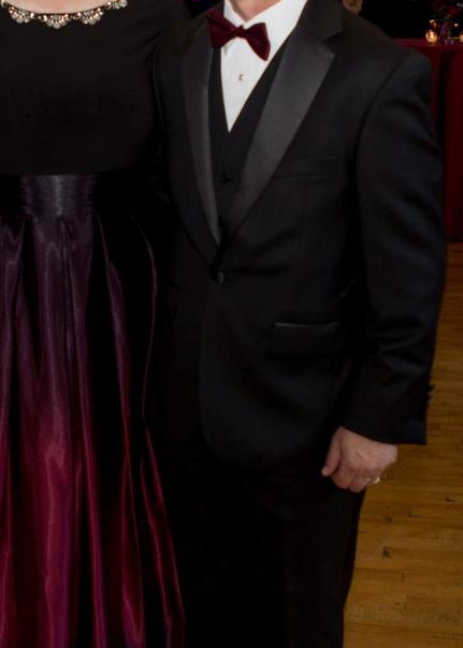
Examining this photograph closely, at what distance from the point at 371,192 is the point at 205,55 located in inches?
11.9

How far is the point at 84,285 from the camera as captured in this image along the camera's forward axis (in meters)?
1.90

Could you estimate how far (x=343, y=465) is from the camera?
1.77 m

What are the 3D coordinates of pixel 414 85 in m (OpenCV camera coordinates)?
(0.22, -0.29, 1.63)

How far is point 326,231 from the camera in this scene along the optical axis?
1.70m

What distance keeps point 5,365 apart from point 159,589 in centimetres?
41

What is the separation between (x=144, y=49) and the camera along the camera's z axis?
1.87 m

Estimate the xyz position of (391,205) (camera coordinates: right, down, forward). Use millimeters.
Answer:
(192, -143, 1631)

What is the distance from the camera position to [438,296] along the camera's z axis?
1718 millimetres

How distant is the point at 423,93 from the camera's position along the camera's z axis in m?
1.64

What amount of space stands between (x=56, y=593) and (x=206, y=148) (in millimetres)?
660

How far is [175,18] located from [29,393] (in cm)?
58

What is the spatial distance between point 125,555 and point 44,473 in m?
0.18

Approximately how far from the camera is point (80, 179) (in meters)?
1.87

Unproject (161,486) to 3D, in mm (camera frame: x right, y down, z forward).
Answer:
(-102, 236, 1988)

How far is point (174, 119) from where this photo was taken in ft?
5.88

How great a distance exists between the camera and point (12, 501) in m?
1.91

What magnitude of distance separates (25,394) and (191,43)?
1.77 ft
